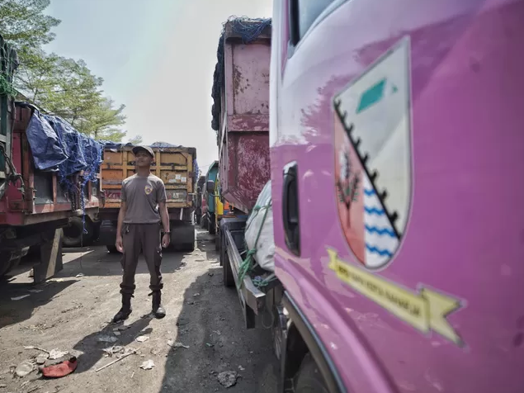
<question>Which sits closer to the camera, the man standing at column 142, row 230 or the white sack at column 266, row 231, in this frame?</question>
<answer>The white sack</answer>
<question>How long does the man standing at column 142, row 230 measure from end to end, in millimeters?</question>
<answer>1990 millimeters</answer>
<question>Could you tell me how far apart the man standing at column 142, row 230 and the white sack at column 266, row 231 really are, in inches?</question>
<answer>78.3 inches</answer>
